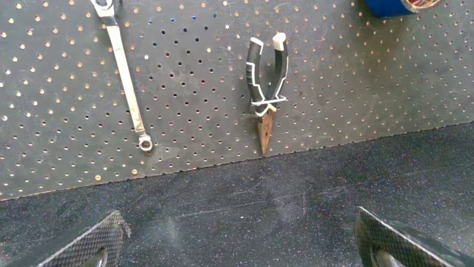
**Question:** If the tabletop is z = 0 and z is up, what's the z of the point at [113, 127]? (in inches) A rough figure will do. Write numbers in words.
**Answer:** Three inches.

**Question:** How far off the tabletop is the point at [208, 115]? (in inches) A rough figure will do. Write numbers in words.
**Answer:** Three inches.

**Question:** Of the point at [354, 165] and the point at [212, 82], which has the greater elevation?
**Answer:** The point at [212, 82].

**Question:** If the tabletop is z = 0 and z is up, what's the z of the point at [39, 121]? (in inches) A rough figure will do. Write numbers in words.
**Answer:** Four inches.

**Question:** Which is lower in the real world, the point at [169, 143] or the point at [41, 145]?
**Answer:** The point at [169, 143].

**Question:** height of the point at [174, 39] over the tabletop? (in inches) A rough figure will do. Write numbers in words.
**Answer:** Seven inches.

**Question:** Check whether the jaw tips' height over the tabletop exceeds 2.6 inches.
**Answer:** Yep.

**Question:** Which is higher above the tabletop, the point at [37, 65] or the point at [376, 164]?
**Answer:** The point at [37, 65].

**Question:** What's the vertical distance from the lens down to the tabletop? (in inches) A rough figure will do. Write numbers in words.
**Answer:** Nine inches.

